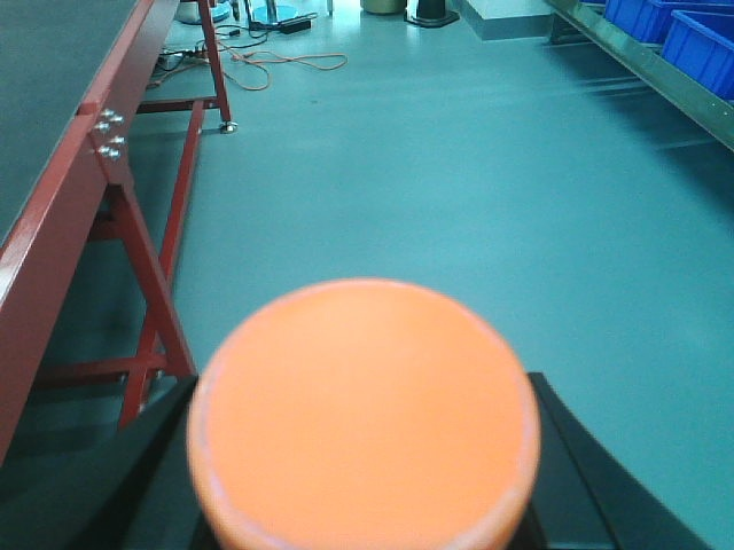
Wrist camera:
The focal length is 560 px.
Operator: Depth estimate for the point at [344, 347], please. Report lengths in cm. A rough figure will do. Write numbers in words.
Robot: nine centimetres
Operator: Depth estimate for the point at [265, 116], please. Report lengths in cm. A rough figure will do. Write numbers in words.
Robot: two hundred thirty-nine centimetres
Operator: Depth estimate for the point at [435, 211], please. Report lengths in cm. A rough figure will do. Write numbers in words.
Robot: one hundred eighty-six centimetres
Operator: Depth estimate for the point at [645, 370], please. Report lengths in cm. A rough figure will do. Write numbers in words.
Robot: one hundred thirty-eight centimetres
Operator: Depth estimate for the point at [39, 123], please. Report lengths in cm. A rough figure will do. Write numbers in words.
Robot: eighty-three centimetres
Operator: Depth estimate for the point at [568, 160], please. Report lengths in cm. A rough figure will do. Write numbers in words.
Robot: two hundred seven centimetres
Operator: What's the z-distance of the point at [708, 298] from the camera in cm? A rough figure will do. Write numbers in words.
Robot: one hundred fifty-five centimetres
Operator: Distance between the point at [568, 160] and the point at [265, 116] please
Report lengths in cm. A rough figure will do. Write numbers in words.
Robot: one hundred twenty-two centimetres
